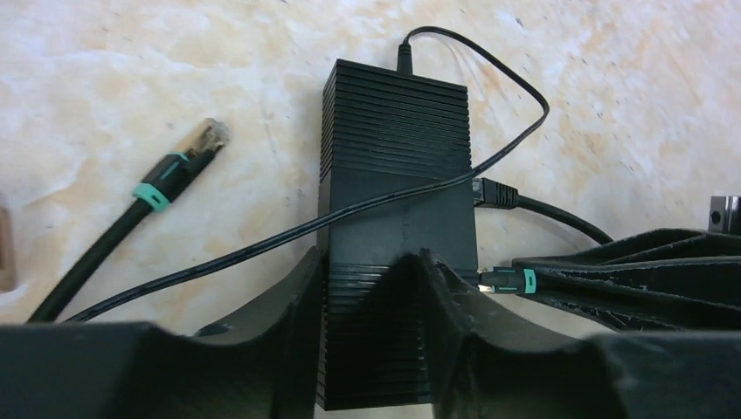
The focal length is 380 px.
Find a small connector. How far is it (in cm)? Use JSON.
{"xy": [186, 161], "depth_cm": 14.5}
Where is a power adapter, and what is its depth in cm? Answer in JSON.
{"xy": [394, 118], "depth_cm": 16.3}
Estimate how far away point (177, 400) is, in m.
0.04
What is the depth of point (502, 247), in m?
0.20
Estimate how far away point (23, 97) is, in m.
0.14
